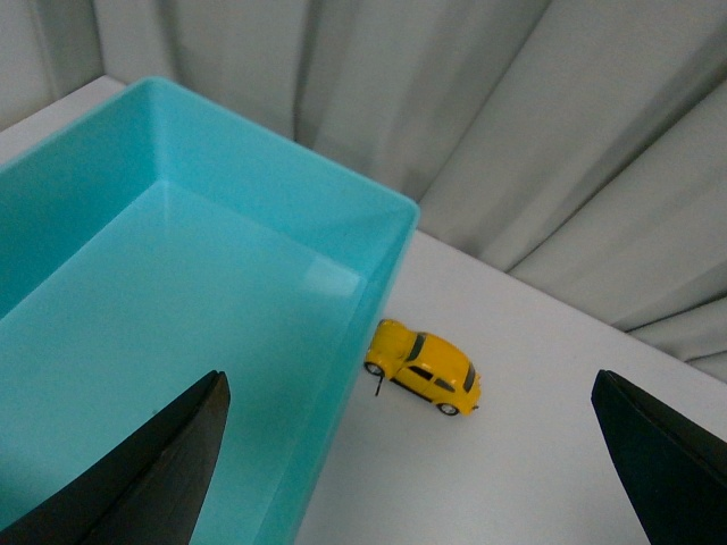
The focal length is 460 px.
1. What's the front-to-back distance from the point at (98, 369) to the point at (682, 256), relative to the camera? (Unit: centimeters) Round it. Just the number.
9
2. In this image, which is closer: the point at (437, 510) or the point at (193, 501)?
point at (193, 501)
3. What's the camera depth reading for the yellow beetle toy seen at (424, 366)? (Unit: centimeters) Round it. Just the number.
35
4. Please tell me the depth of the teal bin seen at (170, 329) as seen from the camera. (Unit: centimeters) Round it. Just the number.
34
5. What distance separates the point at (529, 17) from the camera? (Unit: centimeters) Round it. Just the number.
32
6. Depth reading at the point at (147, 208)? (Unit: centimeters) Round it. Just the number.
40
